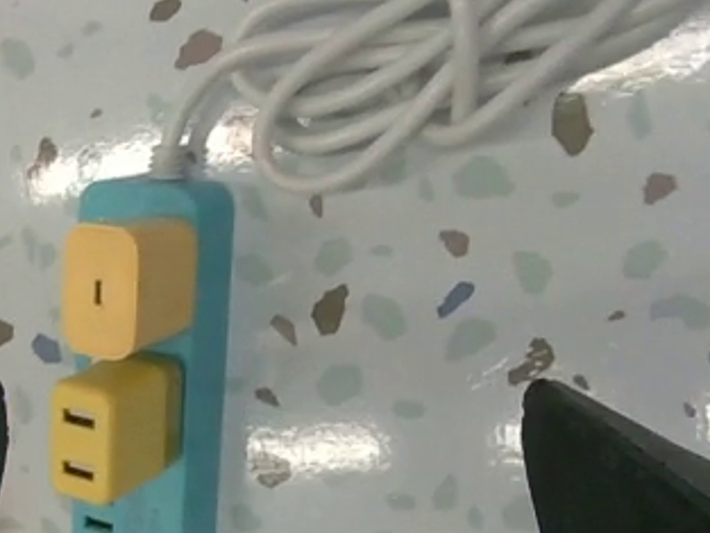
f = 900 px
Relative to the camera, the teal power strip seen at [214, 418] sits at a depth of 34.2 centimeters.
Pixel [629, 391] lies at roughly 30.6 centimeters from the camera.
Measured from the camera, pixel [425, 82] is 29.7 centimeters away.
